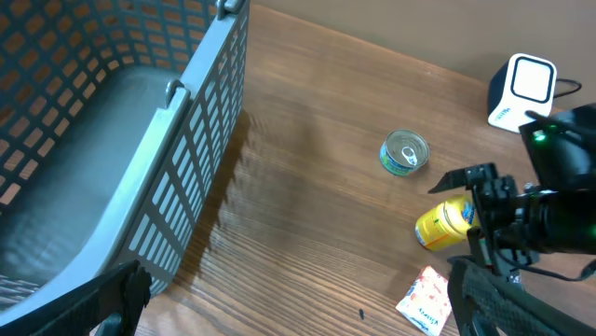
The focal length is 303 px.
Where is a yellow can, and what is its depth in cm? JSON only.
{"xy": [445, 224], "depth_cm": 39.2}
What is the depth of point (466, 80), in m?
0.642
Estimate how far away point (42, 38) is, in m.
0.379
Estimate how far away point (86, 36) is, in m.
0.440
